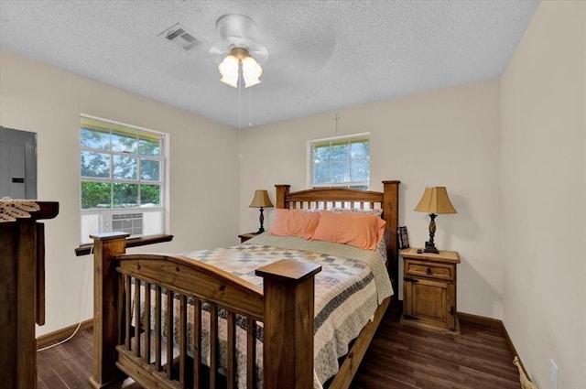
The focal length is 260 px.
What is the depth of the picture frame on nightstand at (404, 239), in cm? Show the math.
Endpoints: (401, 226), (404, 249)
True size ≈ 25.8 cm
Size in pixels = √((404 - 401)² + (249 - 226)²) = 23 px
Depth = focal length × true size / size in pixels = 260 × 25.8 / 23 = 291.7 cm
